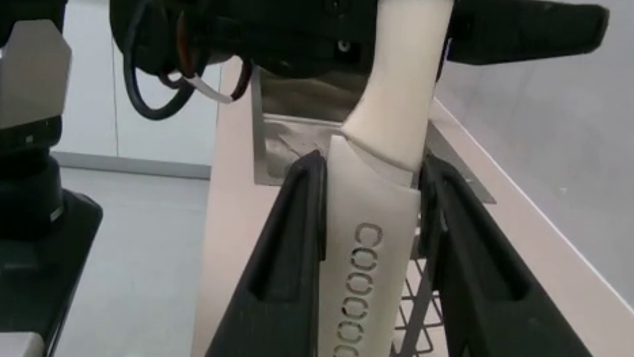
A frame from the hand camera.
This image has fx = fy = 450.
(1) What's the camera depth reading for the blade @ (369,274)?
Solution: about 12 cm
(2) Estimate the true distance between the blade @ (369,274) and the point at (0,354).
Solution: about 35 cm
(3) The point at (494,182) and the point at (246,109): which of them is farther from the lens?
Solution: the point at (246,109)
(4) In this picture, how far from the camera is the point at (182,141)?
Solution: about 167 cm
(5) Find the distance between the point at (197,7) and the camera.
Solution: about 15 cm
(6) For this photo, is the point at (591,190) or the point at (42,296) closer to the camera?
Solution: the point at (42,296)
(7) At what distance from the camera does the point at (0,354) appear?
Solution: about 34 cm
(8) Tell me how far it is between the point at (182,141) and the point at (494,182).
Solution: about 123 cm
